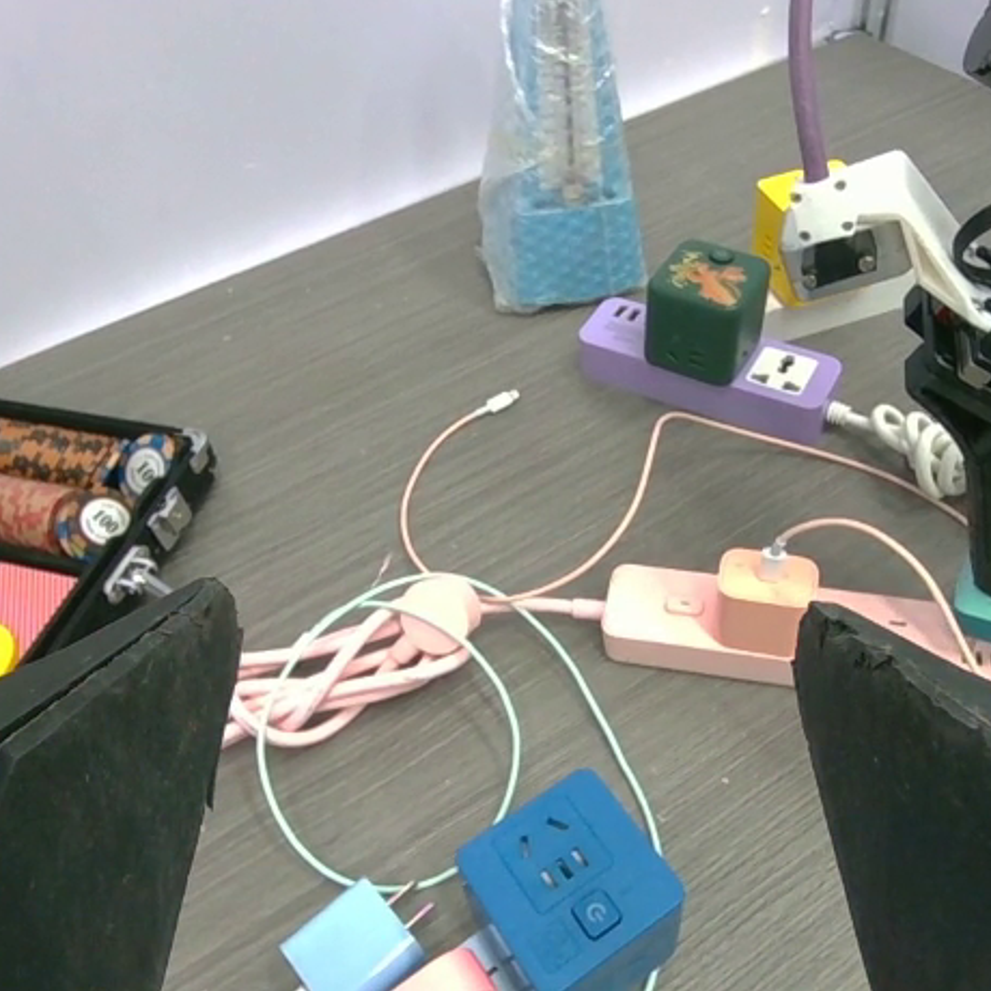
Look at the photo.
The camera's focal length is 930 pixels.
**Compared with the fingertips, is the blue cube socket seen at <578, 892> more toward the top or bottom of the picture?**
bottom

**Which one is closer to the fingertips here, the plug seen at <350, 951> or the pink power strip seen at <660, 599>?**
the plug

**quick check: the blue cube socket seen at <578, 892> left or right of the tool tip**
right

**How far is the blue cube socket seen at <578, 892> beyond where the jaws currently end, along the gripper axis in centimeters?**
approximately 1.9cm

